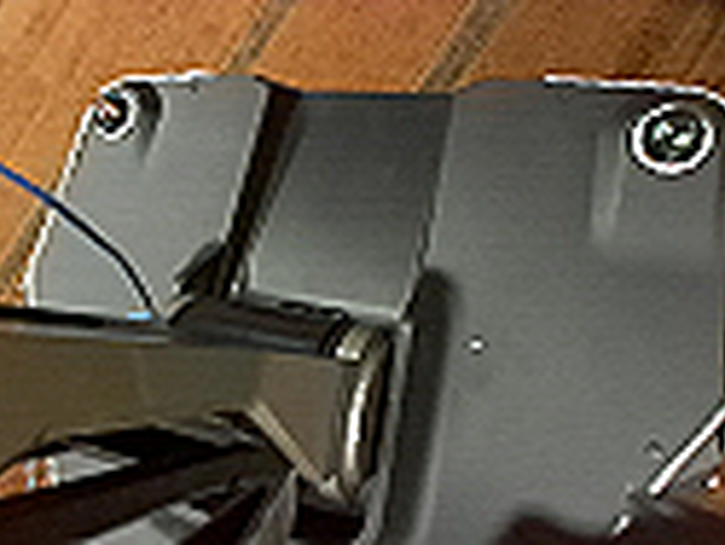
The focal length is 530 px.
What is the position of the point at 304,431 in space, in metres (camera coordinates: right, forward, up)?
(-0.032, 0.293, -0.089)

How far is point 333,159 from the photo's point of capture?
1.704 ft

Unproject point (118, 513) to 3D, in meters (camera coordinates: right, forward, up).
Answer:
(-0.089, 0.196, -0.089)

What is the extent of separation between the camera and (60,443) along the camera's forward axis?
0.213m

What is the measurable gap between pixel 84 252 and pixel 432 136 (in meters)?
0.367

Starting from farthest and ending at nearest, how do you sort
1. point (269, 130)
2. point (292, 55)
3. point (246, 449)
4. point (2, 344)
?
point (292, 55) > point (269, 130) > point (246, 449) > point (2, 344)

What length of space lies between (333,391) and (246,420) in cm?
6.7

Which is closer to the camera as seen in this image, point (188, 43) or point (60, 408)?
point (60, 408)

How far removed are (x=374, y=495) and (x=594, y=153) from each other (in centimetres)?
31.1

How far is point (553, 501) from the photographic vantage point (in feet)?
1.169

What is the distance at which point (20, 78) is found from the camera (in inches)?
40.77

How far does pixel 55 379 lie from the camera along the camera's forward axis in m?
0.167

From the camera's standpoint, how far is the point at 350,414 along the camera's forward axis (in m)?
0.340

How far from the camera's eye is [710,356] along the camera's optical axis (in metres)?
0.355

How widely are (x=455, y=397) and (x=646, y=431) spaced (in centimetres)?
13.2

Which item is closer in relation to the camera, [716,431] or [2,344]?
[2,344]

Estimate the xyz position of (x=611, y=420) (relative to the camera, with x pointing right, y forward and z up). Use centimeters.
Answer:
(17.5, 36.1, -10.4)

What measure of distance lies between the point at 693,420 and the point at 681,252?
119 millimetres

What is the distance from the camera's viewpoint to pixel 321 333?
35.2 centimetres

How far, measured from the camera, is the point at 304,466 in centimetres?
30.5

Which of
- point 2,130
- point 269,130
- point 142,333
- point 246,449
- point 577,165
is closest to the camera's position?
point 142,333

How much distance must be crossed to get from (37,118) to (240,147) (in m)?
0.711
